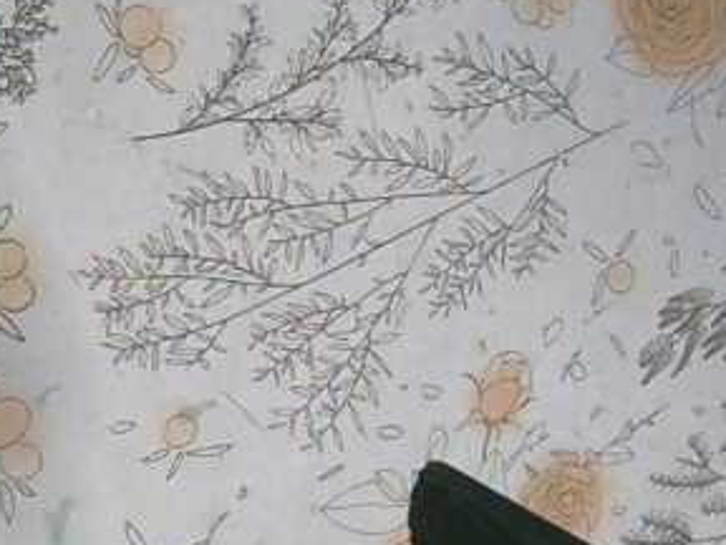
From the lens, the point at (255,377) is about 263 millimeters away.
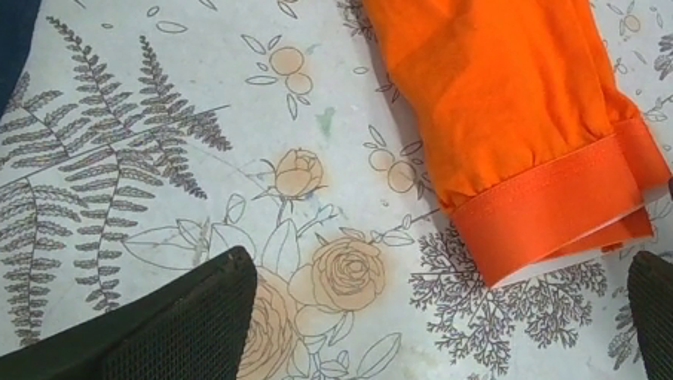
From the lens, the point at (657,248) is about 262 millimeters away.
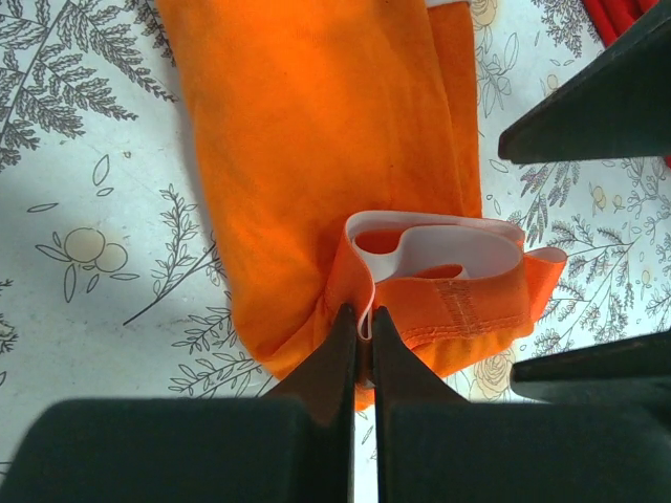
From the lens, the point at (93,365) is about 134 millimeters away.
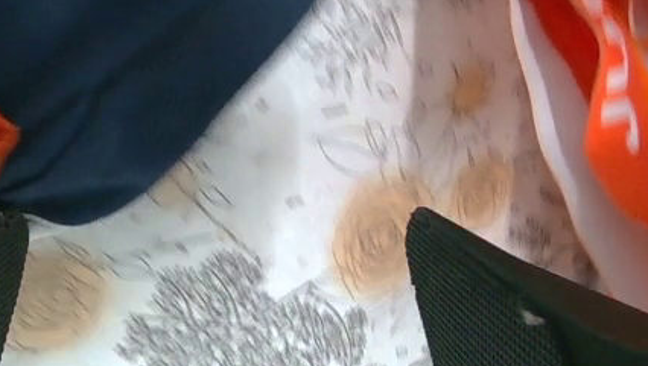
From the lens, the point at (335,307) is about 212 millimeters away.
